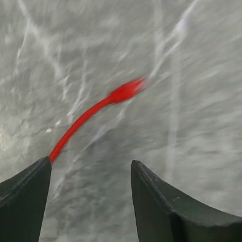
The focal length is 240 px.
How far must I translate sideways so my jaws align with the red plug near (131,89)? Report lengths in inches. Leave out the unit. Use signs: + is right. 1.4
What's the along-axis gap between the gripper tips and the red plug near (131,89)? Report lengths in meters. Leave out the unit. 0.107
